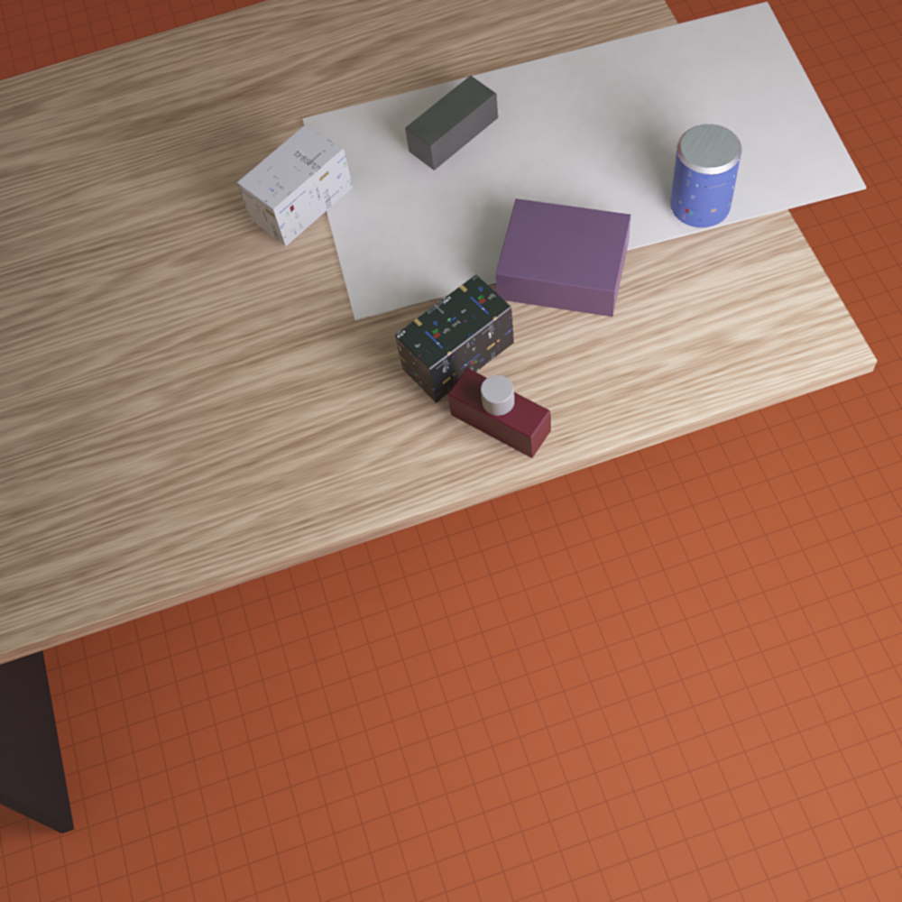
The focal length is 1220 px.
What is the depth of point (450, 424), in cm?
140.0
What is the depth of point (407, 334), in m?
1.369
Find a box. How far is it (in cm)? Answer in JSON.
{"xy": [455, 337], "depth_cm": 136.1}
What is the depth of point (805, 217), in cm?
232.1
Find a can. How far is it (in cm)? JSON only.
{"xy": [704, 175], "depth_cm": 140.2}
